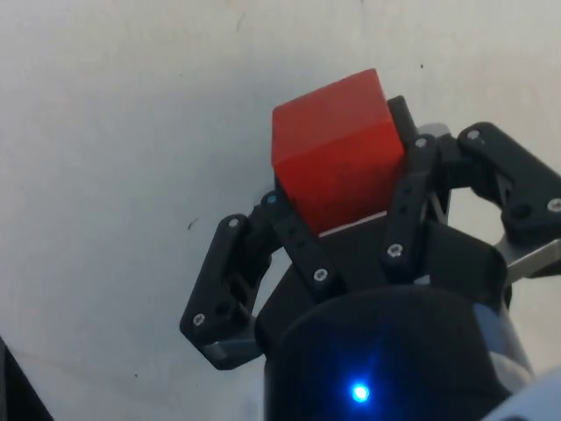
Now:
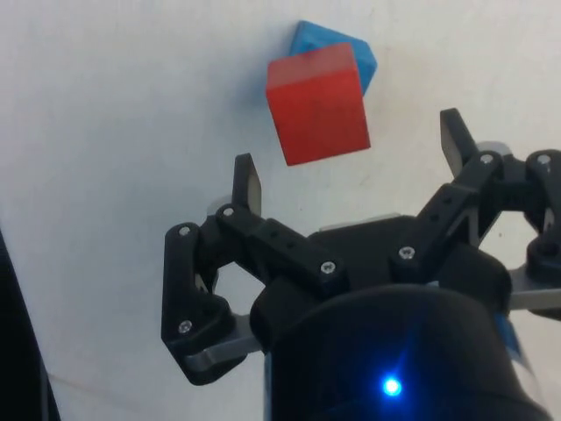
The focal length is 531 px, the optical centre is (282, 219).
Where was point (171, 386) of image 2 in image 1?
[118, 317]
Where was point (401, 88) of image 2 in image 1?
out of view
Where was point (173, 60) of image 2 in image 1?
out of view
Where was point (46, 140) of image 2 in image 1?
out of view
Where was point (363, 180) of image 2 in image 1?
[240, 22]
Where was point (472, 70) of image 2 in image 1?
out of view
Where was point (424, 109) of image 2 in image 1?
out of view
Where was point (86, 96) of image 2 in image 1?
out of view
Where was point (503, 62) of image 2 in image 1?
out of view
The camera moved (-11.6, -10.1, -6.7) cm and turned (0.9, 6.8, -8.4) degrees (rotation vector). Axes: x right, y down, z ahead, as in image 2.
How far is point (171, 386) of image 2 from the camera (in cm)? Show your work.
In image 1: (118, 317)
Lens distortion: small
With the camera's turn undone = (118, 317) rotated by (-0.9, -6.8, 8.4) degrees = (32, 299)
Parallax in x = 32 − 171 = -139 px
Pixels from centre = 32 − 282 = -250 px
Depth = (focal length × move right − pixels from centre × move ahead) / parallax = (531 × (-11.6) − (-250) × (-6.7)) / (-139) = (-6159.6 − 1675) / (-139) = -7834.6 / (-139) = 56.4 cm
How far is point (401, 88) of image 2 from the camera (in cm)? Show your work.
In image 1: out of view, so can't triangulate
Depth ≈ 38.2 cm
